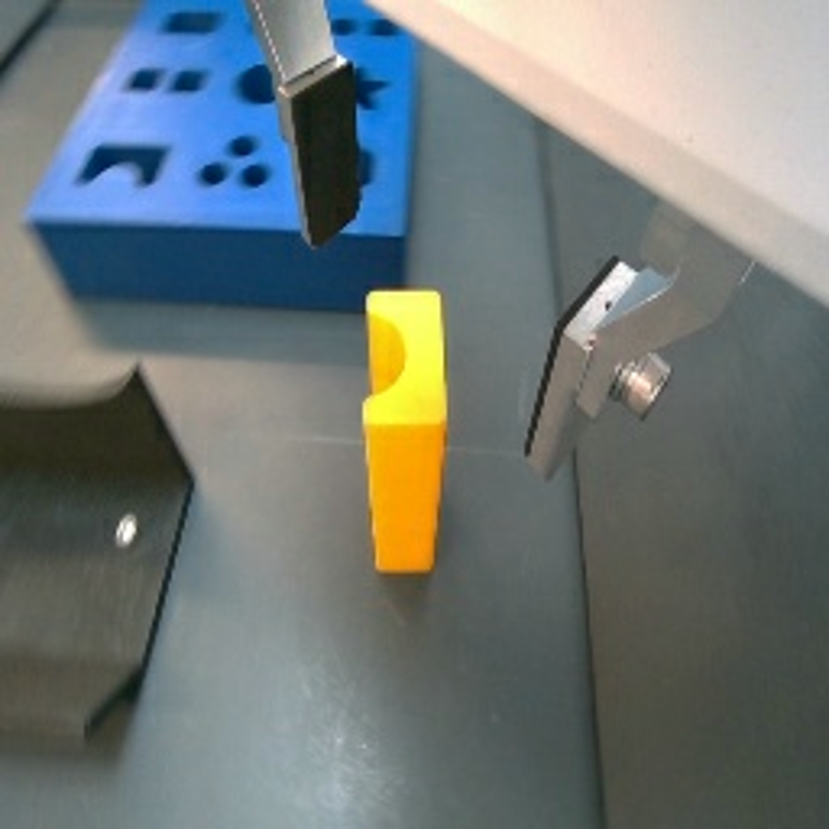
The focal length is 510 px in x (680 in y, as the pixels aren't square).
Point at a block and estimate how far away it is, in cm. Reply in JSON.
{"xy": [403, 416], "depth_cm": 17.4}
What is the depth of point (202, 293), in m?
0.327
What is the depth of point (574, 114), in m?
0.076
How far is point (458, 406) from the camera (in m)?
0.299
